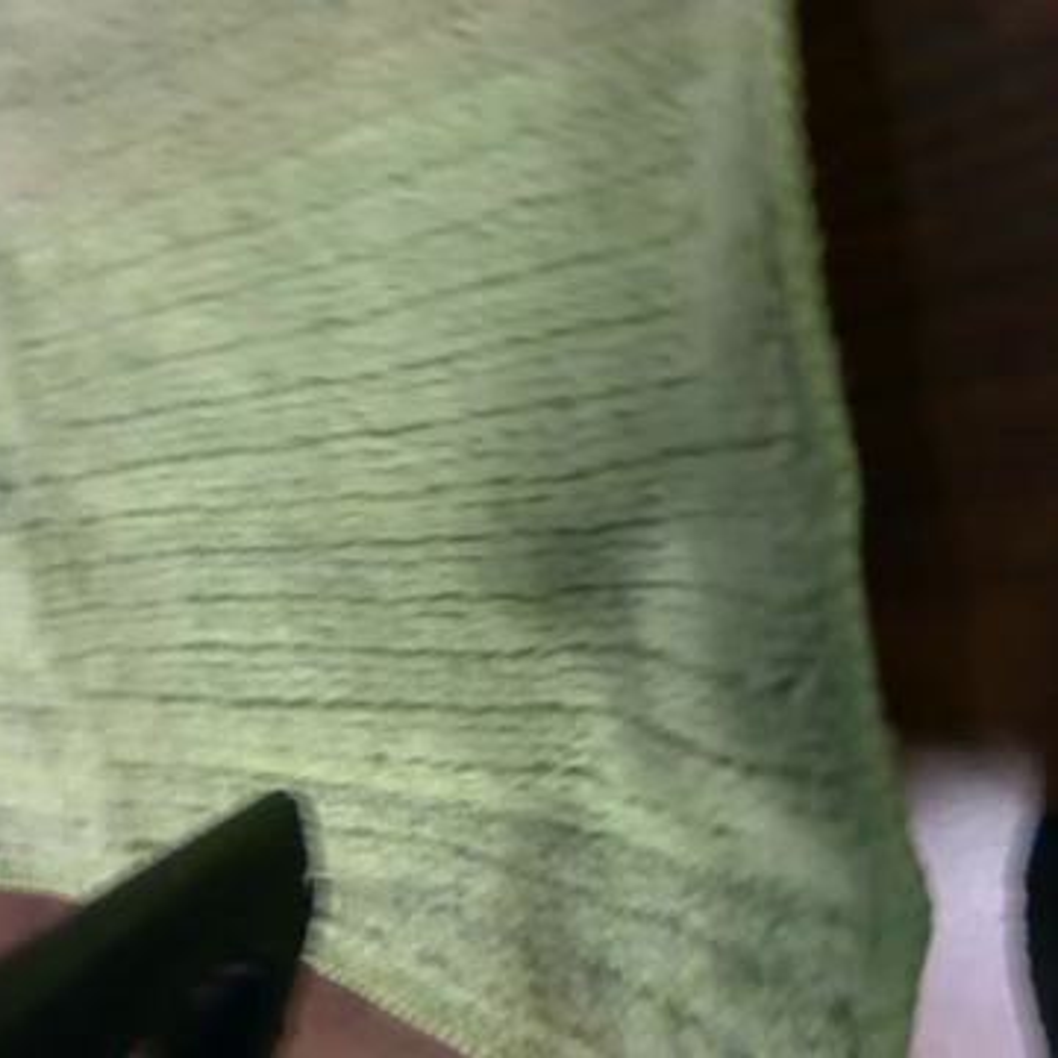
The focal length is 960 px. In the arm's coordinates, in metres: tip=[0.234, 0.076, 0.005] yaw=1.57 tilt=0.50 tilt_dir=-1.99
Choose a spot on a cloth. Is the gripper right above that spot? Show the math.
Cloth: pixel (295, 468)
Spot straight below the gripper: (716, 810)
Gap right in the image ~ -0.068 m
Gap up in the image ~ 0.032 m
Image right, in the arm's axes = (cos(yaw), sin(yaw)) = (cos(1.57), sin(1.57)) = (0.001, 1.000)
Image up, in the arm's axes = (-sin(yaw), cos(yaw)) = (-1.000, 0.001)
Move = gap right * image right + gap up * image up = -0.068 * (0.001, 1.000) + 0.032 * (-1.000, 0.001) = (-0.032, -0.068) m
Goal = tip + move = (0.234, 0.076) + (-0.032, -0.068) = (0.202, 0.008) m
Length of the move = sqrt((-0.032)**2 + (-0.068)**2) = 0.075 m
Lined up (within 0.02 m)? 0.075 >= 0.02, so no
